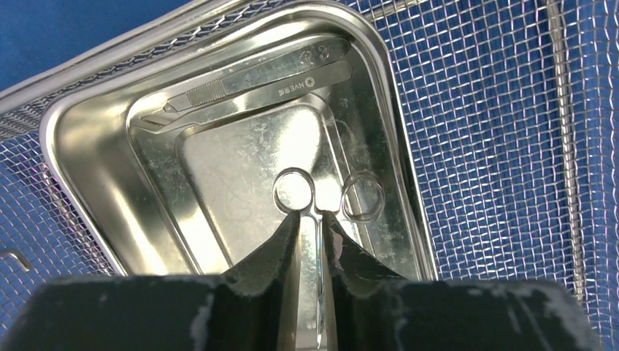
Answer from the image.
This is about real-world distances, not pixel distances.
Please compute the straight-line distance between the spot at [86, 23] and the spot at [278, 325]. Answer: 18.6 cm
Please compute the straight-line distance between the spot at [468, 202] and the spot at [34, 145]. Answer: 27.2 cm
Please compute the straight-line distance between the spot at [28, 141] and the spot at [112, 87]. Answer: 11.6 cm
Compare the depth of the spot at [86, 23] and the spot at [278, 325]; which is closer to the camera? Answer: The spot at [278, 325]
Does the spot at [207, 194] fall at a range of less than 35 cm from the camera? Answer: Yep
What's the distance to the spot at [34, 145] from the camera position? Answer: 20.3 cm
